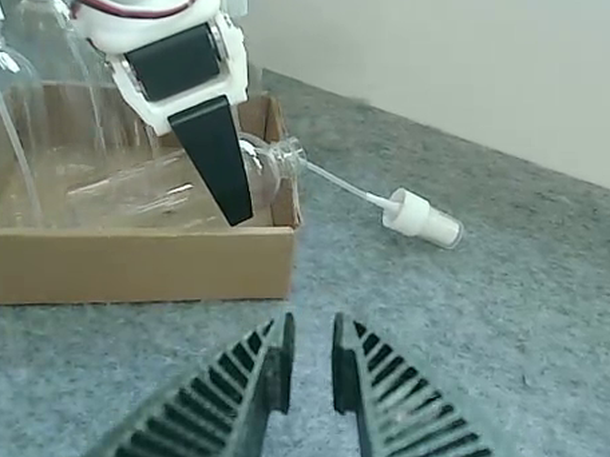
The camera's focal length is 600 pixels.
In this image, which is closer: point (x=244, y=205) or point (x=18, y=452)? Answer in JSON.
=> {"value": "point (x=18, y=452)"}
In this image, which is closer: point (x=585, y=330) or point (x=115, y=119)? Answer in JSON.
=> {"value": "point (x=585, y=330)"}
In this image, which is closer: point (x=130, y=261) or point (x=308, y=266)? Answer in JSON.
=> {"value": "point (x=130, y=261)"}
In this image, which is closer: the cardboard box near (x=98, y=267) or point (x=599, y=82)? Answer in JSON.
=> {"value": "cardboard box near (x=98, y=267)"}
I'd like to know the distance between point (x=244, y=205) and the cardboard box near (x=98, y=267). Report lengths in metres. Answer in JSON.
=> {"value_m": 0.066}
